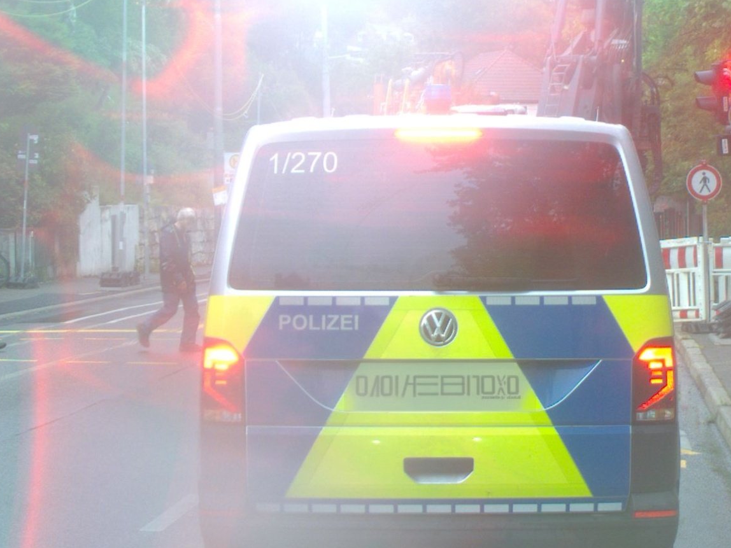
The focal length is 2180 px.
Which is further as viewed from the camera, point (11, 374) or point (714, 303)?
point (714, 303)

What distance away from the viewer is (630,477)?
25.8 ft

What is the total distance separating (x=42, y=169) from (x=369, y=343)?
36.8 meters

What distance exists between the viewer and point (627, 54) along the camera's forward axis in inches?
2260

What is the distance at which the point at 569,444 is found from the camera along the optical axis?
7876 millimetres

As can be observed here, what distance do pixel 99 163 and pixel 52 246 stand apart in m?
3.06

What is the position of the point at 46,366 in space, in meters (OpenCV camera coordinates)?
(-3.12, 0.90, 21.51)

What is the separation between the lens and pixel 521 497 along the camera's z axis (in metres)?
7.87

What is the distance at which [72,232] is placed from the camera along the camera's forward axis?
45331 mm

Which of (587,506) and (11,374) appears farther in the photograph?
(11,374)

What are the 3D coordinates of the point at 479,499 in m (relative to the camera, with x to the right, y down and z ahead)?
(0.41, 0.81, 7.88)

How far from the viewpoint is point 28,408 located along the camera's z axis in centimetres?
1721

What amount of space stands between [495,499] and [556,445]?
296mm

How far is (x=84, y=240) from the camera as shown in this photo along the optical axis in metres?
46.5

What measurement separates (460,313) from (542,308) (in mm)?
295

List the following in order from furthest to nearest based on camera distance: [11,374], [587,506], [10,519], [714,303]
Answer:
[714,303] > [11,374] > [10,519] > [587,506]

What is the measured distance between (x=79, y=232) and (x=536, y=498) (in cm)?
3864

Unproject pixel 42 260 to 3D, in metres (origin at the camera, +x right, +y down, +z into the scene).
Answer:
(-6.38, -0.27, 43.47)

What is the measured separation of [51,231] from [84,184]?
2.42m

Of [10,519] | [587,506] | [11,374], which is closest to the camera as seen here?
[587,506]

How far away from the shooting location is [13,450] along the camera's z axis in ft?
47.8

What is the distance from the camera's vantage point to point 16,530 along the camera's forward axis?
11006mm
